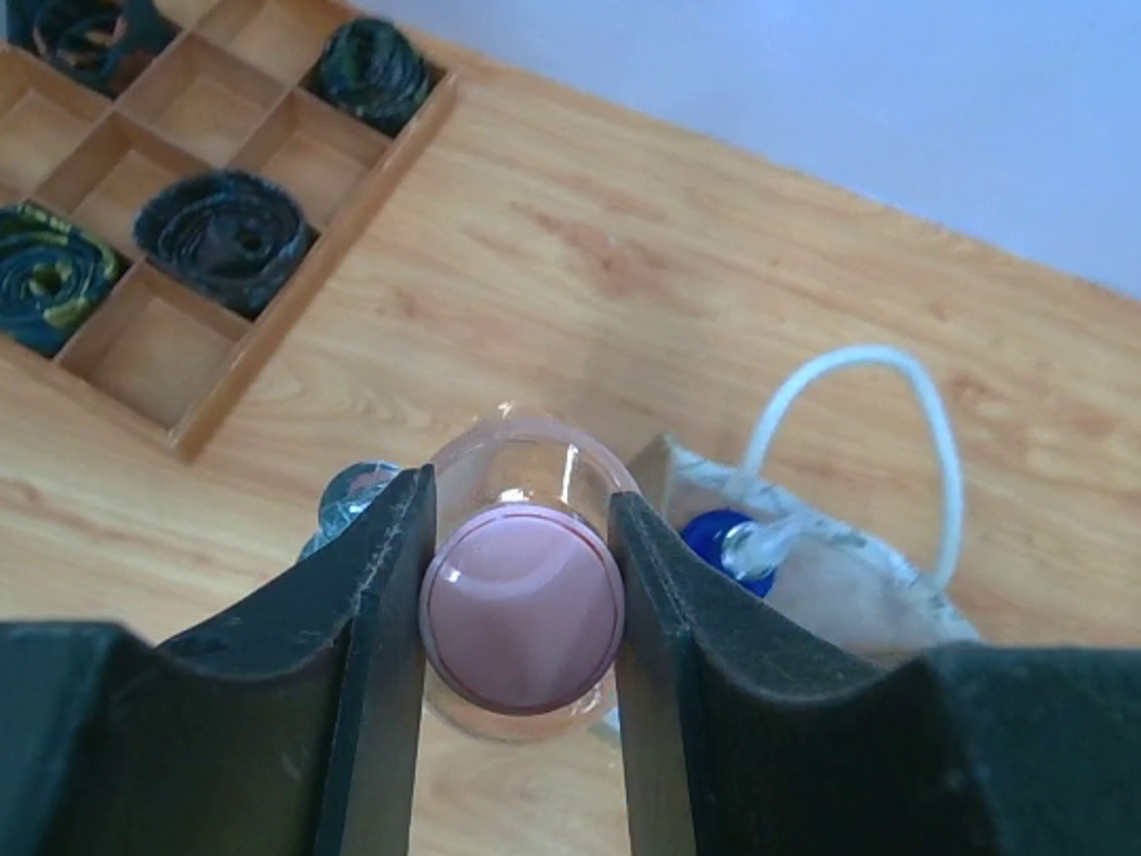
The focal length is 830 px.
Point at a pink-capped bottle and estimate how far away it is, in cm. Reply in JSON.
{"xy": [521, 593], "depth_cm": 11.8}
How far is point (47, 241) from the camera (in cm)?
50.9
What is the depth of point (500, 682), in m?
0.117
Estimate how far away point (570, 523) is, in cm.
12.0
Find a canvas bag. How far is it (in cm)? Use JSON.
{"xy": [844, 585], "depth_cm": 48.6}
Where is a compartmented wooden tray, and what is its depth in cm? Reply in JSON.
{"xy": [15, 131], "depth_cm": 57.1}
